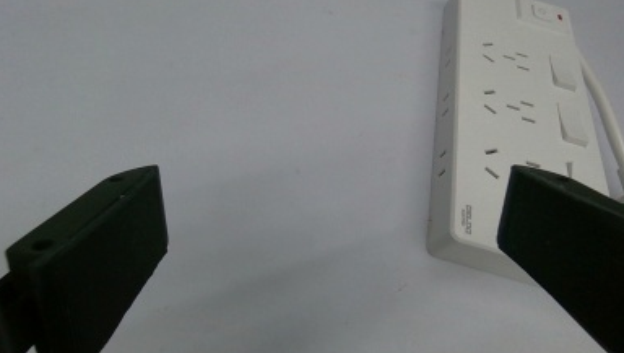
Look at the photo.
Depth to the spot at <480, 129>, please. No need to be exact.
0.19 meters
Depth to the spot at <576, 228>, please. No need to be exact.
0.07 meters
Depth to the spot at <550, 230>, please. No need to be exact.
0.08 meters
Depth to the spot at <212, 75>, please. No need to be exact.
0.22 meters
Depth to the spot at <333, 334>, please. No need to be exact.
0.16 meters
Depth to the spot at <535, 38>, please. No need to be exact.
0.24 meters
